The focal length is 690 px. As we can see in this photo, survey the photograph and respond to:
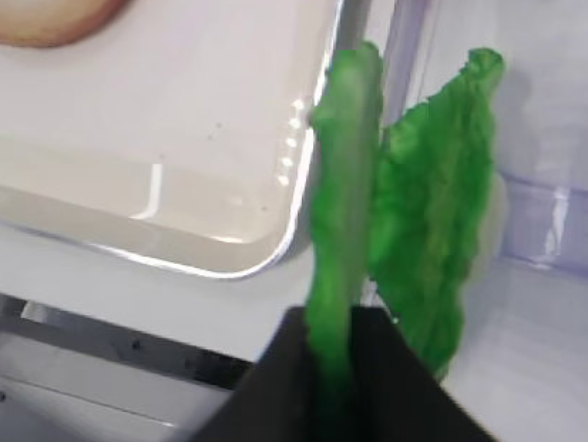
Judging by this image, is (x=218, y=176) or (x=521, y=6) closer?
(x=521, y=6)

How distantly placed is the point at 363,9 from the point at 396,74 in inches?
1.13

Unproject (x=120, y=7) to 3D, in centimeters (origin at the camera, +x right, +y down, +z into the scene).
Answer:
(-7.0, -8.7, 28.8)

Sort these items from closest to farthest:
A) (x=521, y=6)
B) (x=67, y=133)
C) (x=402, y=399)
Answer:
1. (x=402, y=399)
2. (x=521, y=6)
3. (x=67, y=133)

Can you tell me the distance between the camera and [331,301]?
0.104 meters

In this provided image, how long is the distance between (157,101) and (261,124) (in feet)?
0.146

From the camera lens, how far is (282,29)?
0.277m

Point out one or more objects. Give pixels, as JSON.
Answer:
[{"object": "green lettuce leaf", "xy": [345, 163]}]

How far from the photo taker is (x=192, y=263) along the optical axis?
276 millimetres

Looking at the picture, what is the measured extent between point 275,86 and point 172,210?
68 millimetres

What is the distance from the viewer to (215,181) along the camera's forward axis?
0.953ft

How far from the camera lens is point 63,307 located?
12.33 inches

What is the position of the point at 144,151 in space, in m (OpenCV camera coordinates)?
(-0.062, -0.029, 0.295)

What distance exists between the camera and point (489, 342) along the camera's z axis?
0.913 feet

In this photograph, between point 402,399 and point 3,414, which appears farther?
point 3,414

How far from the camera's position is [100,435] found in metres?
0.585

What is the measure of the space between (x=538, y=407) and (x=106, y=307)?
187 mm

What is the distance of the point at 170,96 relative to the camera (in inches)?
11.39
